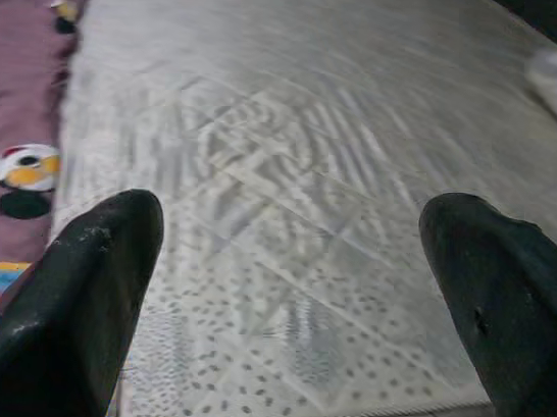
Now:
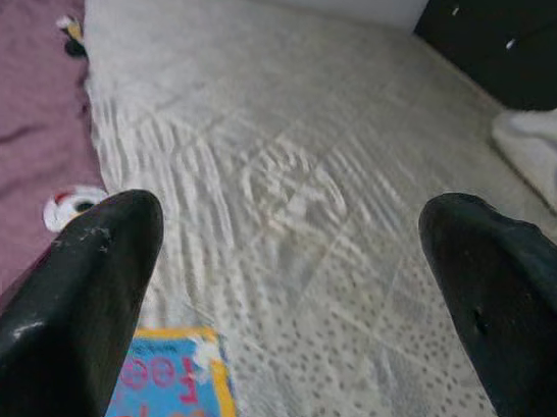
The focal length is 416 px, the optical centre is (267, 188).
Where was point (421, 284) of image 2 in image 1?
[377, 238]
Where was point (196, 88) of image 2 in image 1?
[181, 53]
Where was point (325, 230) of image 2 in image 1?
[278, 182]
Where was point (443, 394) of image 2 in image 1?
[365, 349]
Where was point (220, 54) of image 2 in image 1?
[219, 20]
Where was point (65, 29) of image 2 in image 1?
[56, 8]
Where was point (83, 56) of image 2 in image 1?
[70, 32]
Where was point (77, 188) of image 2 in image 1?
[26, 144]
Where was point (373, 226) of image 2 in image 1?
[338, 179]
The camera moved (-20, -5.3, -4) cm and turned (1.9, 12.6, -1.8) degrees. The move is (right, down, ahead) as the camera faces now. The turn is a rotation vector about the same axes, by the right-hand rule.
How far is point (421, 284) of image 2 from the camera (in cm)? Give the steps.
Same point in image 1: (377, 238)
Lens distortion: small
Corrected for the turn = (377, 238) rotated by (-1.9, -12.6, 1.8) degrees = (282, 252)
Disparity in x = 282 - 421 = -139 px
Pixels from centre = 282 - 267 = 15 px
Depth = (focal length × move right - pixels from centre × move ahead) / disparity = (416 × (-20) - 15 × (-4)) / (-139) = (-8320 - (-60)) / (-139) = -8260 / (-139) = 59.4 cm
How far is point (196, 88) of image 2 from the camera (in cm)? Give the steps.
Same point in image 1: (181, 53)
Lens distortion: small
Corrected for the turn = (181, 53) rotated by (-1.9, -12.6, 1.8) degrees = (85, 55)
Disparity in x = 85 - 196 = -111 px
Pixels from centre = 85 - 267 = -182 px
Depth = (focal length × move right - pixels from centre × move ahead) / disparity = (416 × (-20) - (-182) × (-4)) / (-111) = (-8320 - 728) / (-111) = -9048 / (-111) = 81.5 cm
